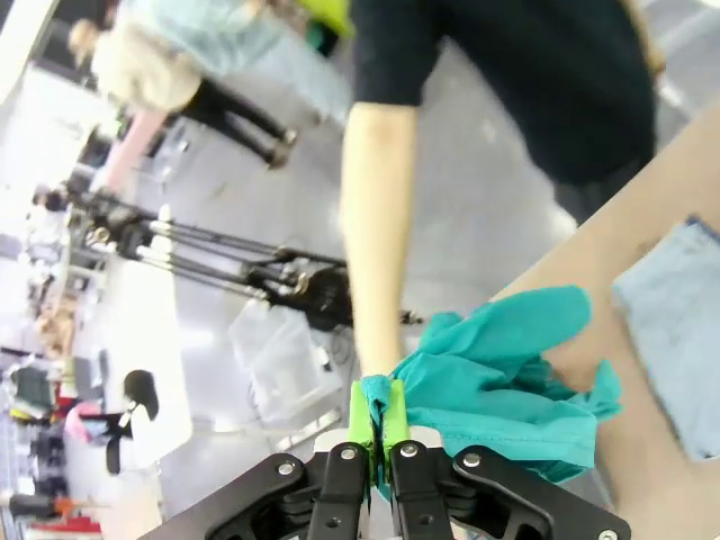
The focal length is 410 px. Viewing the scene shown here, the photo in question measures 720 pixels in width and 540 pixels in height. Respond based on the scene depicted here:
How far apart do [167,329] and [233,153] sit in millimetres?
2175

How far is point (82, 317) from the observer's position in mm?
5577

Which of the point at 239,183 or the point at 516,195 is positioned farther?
the point at 239,183

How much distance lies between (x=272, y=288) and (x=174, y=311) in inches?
18.72

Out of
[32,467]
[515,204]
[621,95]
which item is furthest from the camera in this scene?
[32,467]

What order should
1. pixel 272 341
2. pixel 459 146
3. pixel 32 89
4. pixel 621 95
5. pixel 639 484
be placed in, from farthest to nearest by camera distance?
pixel 32 89 → pixel 272 341 → pixel 459 146 → pixel 621 95 → pixel 639 484

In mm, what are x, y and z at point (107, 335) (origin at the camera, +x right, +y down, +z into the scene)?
(-3261, 834, 4597)

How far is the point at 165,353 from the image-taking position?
1.533m

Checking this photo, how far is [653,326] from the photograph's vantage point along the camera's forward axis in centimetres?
44.0

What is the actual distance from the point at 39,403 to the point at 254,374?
3937 mm

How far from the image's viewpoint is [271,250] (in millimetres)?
1436

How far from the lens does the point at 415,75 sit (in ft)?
1.480

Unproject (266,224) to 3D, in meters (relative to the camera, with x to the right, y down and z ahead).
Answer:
(-0.633, -0.322, 2.744)

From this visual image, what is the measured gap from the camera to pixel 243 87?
3.529 metres

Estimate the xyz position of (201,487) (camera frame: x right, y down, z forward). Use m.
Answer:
(-1.195, 1.647, 2.672)

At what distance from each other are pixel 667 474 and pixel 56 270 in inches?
250.43

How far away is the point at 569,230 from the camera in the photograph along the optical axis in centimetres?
143.3

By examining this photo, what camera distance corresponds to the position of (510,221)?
1.608 metres

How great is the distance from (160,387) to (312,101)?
4.860 feet

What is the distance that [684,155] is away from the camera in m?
0.515

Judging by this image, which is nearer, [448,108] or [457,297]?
[457,297]

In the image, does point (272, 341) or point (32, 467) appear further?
point (32, 467)

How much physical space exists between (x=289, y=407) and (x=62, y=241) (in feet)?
15.287
